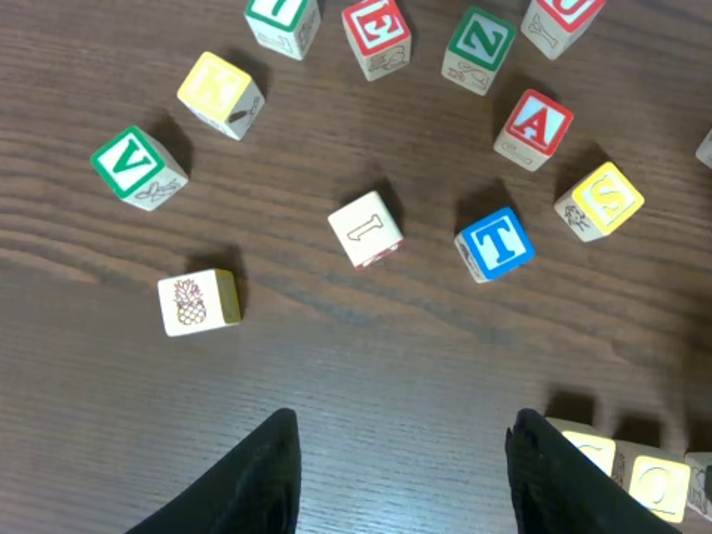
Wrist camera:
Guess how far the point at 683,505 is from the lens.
9.1 inches.
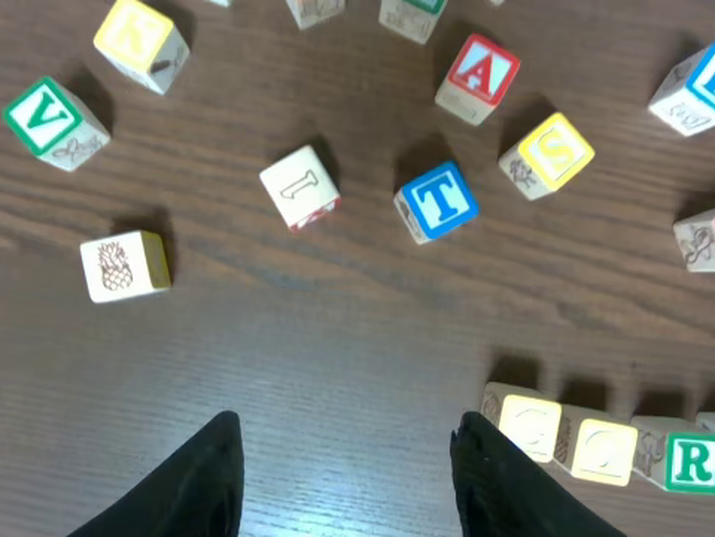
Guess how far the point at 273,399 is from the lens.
10.4 inches.
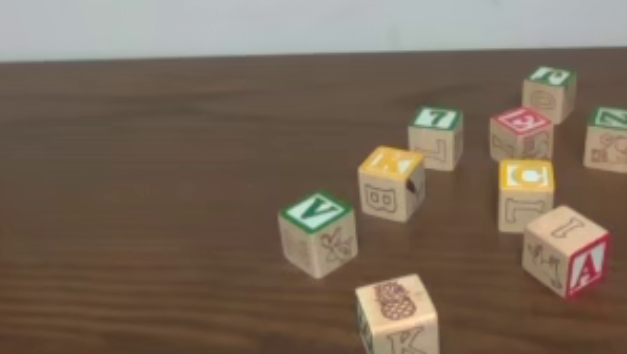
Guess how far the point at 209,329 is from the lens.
13.7 inches.
